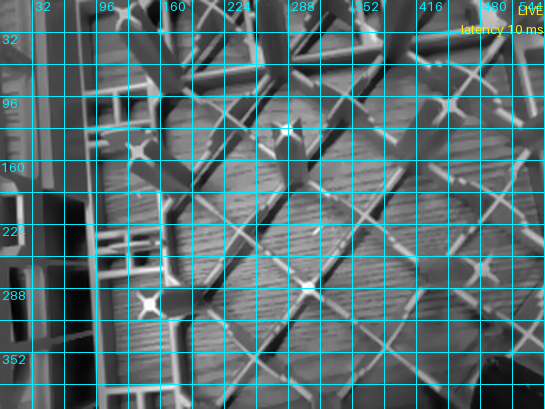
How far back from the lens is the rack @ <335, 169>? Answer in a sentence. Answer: Its depth is about 28.9 centimetres.
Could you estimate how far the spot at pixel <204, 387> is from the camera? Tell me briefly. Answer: Depth: 28.0 centimetres.
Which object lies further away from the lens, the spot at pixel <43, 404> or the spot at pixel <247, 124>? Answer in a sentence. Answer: The spot at pixel <247, 124> is further away.
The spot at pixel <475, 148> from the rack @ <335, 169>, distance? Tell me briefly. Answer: Approximately 6.2 centimetres.
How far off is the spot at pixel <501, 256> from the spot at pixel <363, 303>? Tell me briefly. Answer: Just about 6.2 centimetres.
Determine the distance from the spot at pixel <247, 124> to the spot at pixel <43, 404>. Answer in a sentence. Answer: It comes to 15.3 centimetres.
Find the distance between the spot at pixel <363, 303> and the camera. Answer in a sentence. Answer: I'd say 28.0 centimetres.
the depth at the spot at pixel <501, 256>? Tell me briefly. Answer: Estimated at 27.9 centimetres.
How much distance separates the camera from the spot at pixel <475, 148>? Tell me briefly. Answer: Estimated at 28.7 centimetres.
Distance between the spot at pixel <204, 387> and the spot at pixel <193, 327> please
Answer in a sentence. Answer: I'd say 2.7 centimetres.
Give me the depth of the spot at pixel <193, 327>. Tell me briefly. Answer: Somewhere near 28.3 centimetres.
